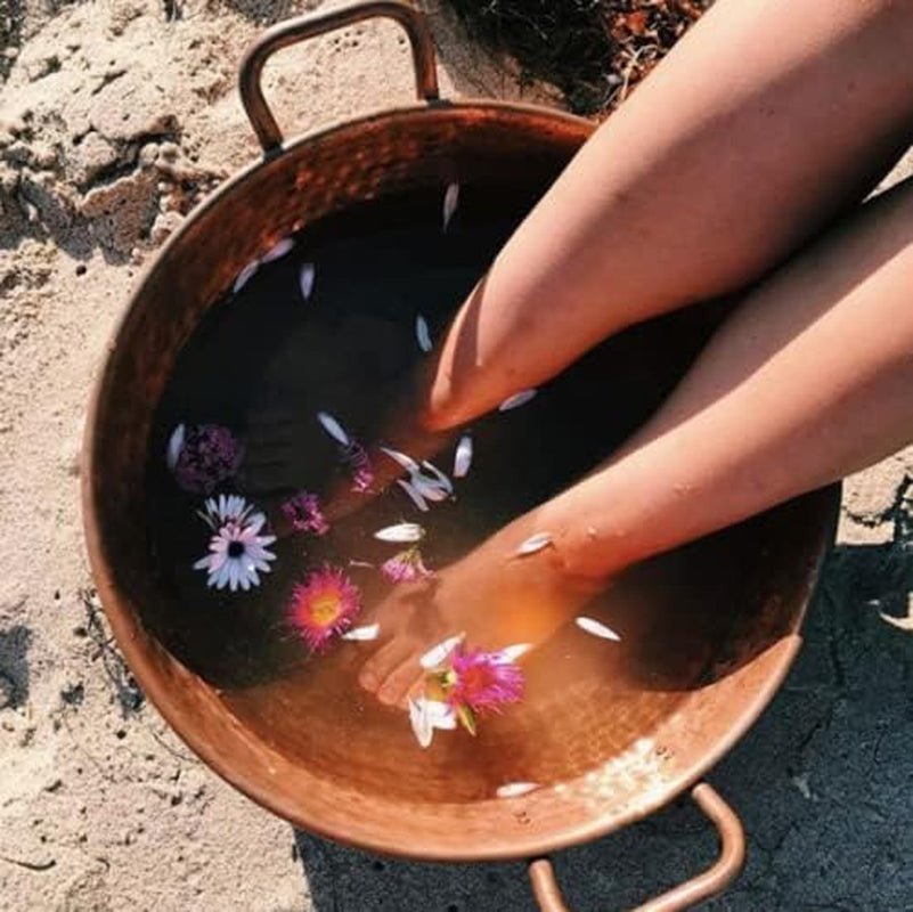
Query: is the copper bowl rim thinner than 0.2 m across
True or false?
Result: False.
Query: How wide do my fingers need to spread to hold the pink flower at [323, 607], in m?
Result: Probably around 0.06 m.
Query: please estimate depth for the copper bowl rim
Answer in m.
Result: Looks like 1.27 m.
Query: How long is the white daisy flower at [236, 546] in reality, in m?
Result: Probably 0.07 m.
